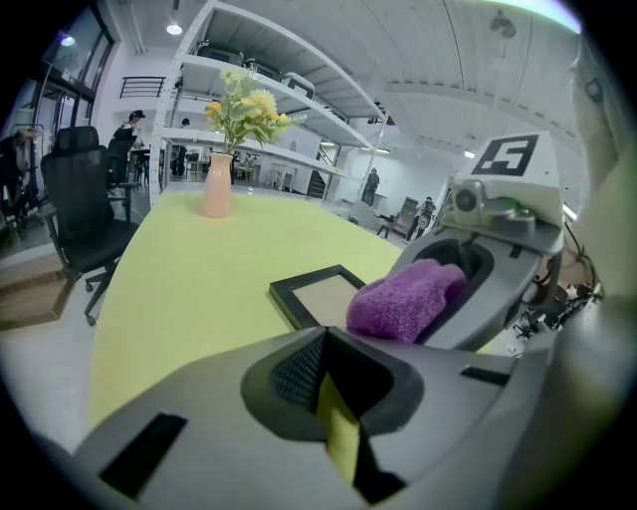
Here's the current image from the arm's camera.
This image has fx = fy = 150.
**Question:** depth of the cloth @ (404,299)
**Answer:** 70 mm

**Question:** Ranking pixel (284,179) and pixel (342,192) by distance from the camera, which comes out farther?
**Answer:** pixel (284,179)

**Question:** Range to pixel (210,242)?
**Answer:** 203 mm

**Question:** How far from pixel (284,179) is the cloth @ (404,299)?
**Answer:** 5053 mm

